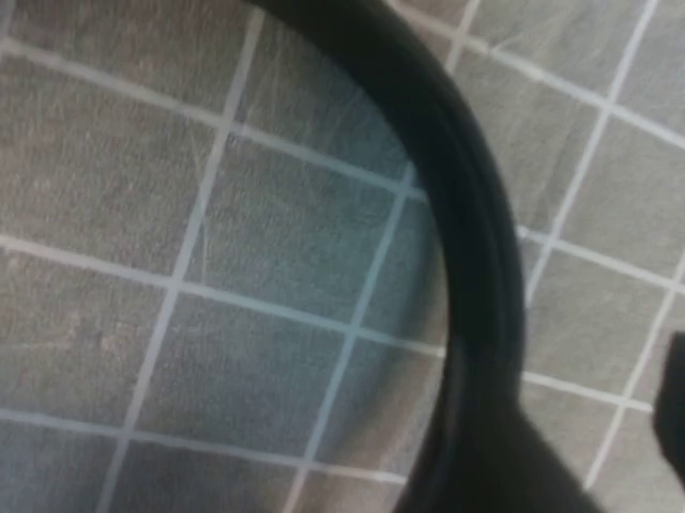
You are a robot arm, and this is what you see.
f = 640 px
measured depth of pixel (655, 104) ... 20.3 cm
the headband at (472, 267) camera depth ... 16.9 cm
pixel (470, 99) distance to camera ... 18.3 cm
pixel (365, 288) → the headband at (472, 267) length ... 3.2 cm
pixel (597, 103) camera distance ... 19.6 cm
